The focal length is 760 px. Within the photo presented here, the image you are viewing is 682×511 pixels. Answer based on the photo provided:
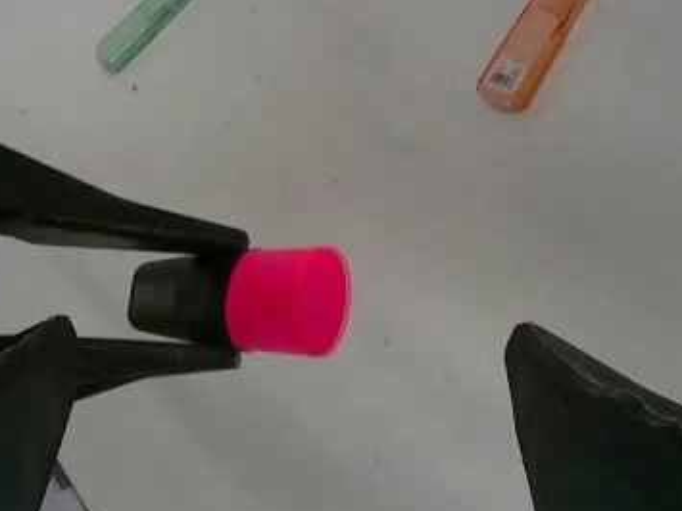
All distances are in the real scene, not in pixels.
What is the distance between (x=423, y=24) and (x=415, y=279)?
0.463 ft

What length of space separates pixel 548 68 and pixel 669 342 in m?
0.141

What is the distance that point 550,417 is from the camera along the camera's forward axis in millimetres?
125

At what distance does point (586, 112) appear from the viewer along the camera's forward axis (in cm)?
35.2

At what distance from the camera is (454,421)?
1.145ft

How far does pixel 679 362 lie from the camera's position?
12.12 inches

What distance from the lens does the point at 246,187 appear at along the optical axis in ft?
1.456

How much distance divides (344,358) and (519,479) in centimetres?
10.5

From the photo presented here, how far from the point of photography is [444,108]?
1.279ft

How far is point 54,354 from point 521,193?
0.870 ft

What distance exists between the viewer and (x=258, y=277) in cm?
18.7

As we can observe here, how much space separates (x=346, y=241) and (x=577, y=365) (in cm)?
28.5

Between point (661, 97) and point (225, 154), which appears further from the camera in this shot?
point (225, 154)

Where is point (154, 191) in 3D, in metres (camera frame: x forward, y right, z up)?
(0.481, -0.120, 0.041)

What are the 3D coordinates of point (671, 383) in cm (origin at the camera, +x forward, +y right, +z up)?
(30.7, 13.4, -5.2)

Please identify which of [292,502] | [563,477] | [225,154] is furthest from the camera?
[225,154]

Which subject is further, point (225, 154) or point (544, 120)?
point (225, 154)

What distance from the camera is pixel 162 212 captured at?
0.647 feet

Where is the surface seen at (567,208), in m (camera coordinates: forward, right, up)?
(0.345, 0.103, 0.021)

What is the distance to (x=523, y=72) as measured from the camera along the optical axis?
14.07 inches

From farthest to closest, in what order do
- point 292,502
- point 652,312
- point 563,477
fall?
point 292,502 > point 652,312 > point 563,477

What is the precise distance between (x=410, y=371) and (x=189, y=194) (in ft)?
0.615

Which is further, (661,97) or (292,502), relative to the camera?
(292,502)
